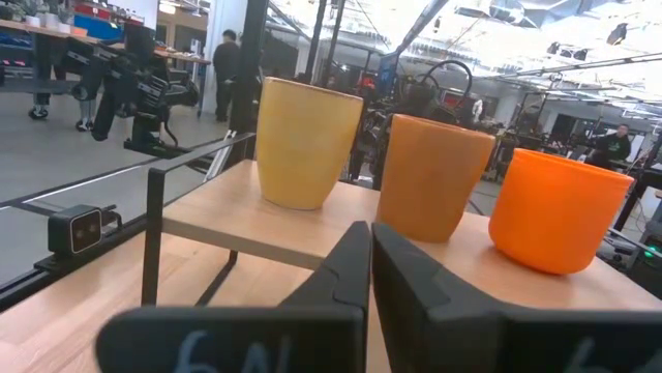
Operator: For alignment with the brown-orange mug at (438, 155), would you move the gripper left or right?
Robot: right
Operator: What's the approach-axis offset to the brown-orange mug at (438, 155) from the fingertips (cm)? Number only.
Robot: 16.6
